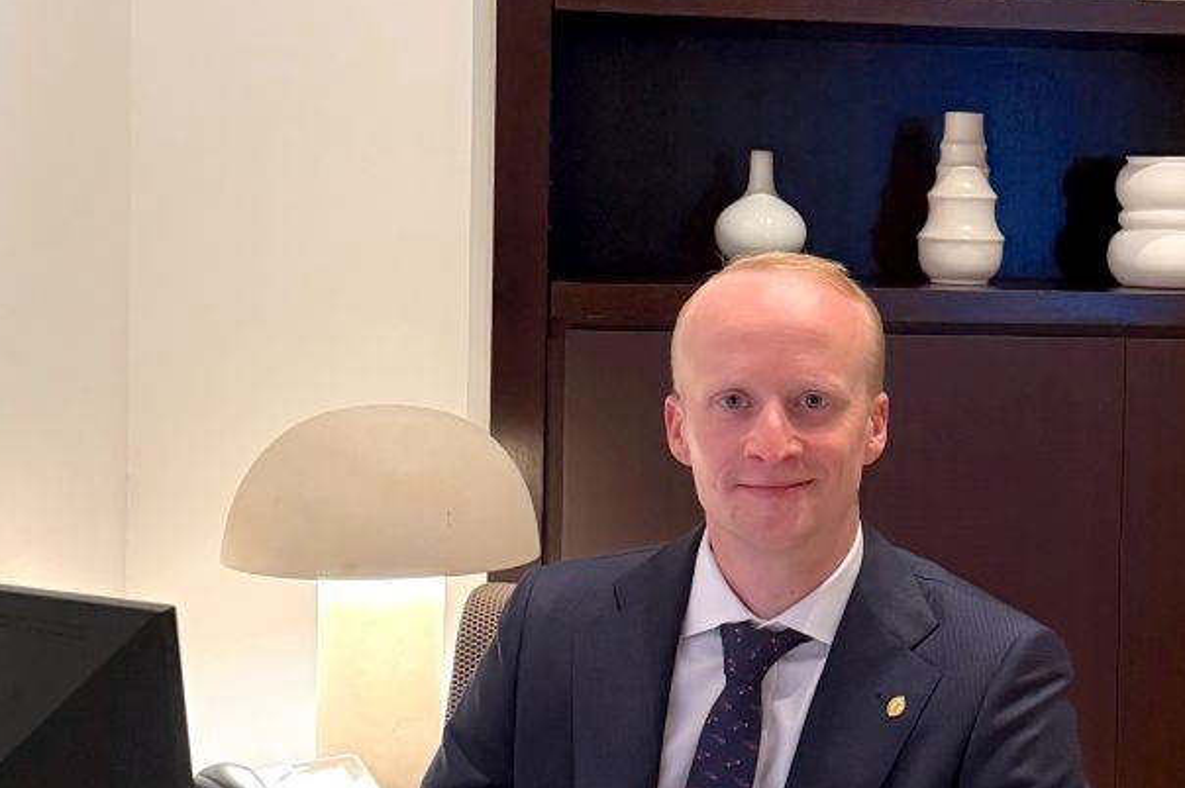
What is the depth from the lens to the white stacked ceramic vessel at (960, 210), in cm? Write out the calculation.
Edges: (960, 111), (960, 287)
Real span parallel to the image plane ≈ 27.5 cm
Apparent span = 287 − 111 = 176 px
Focal length ≈ 2410 px
Distance = focal length × real span ÷ apparent span = 2410 × 27.5 ÷ 176 = 376.6 cm
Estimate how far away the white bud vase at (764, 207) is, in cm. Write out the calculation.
Edges: (760, 148), (760, 256)
Real span parallel to the image plane ≈ 16.7 cm
Apparent span = 256 − 148 = 108 px
Distance = focal length × real span ÷ apparent span = 2410 × 16.7 ÷ 108 = 372.7 cm
